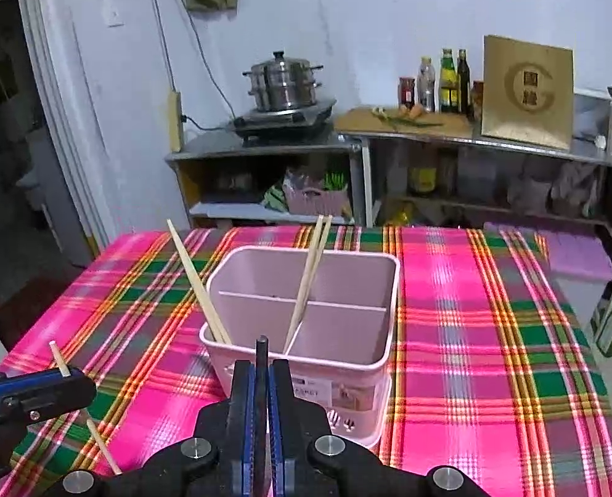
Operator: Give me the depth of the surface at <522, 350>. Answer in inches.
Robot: The camera is 14.4 inches from the surface at <522, 350>.
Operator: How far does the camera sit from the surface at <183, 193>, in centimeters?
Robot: Estimated at 147.0 centimeters.
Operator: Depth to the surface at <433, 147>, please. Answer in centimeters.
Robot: Close to 139.7 centimeters.
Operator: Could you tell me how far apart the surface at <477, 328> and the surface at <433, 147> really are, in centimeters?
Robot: Approximately 114.4 centimeters.
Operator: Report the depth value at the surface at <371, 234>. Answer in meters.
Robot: Roughly 0.622 meters.
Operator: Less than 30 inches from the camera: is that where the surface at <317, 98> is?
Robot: no
